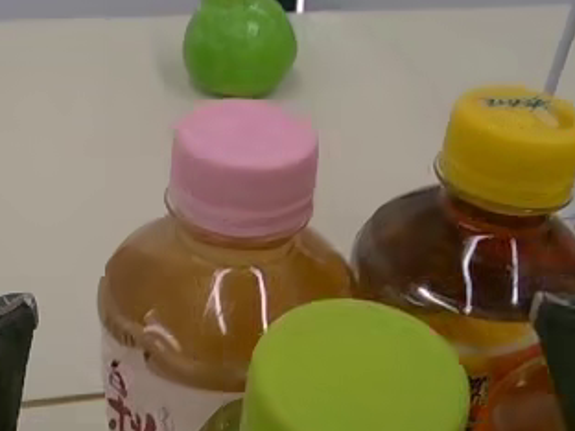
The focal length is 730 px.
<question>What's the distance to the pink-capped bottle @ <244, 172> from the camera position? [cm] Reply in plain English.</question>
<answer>The distance between the lens and the pink-capped bottle @ <244, 172> is 13.6 centimeters.</answer>
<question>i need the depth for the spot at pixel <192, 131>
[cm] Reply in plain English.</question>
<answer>In camera coordinates, the spot at pixel <192, 131> has a depth of 14.3 centimeters.</answer>
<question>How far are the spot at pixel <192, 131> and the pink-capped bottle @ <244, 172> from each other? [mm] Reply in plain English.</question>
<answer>The straight-line distance between the spot at pixel <192, 131> and the pink-capped bottle @ <244, 172> is 15 millimeters.</answer>
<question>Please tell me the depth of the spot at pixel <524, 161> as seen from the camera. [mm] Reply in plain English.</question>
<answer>Seen from the camera, the spot at pixel <524, 161> lies at a depth of 155 millimeters.</answer>
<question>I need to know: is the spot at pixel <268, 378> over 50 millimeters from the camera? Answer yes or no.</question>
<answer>yes</answer>
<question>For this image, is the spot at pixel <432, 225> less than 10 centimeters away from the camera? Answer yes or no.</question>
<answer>no</answer>
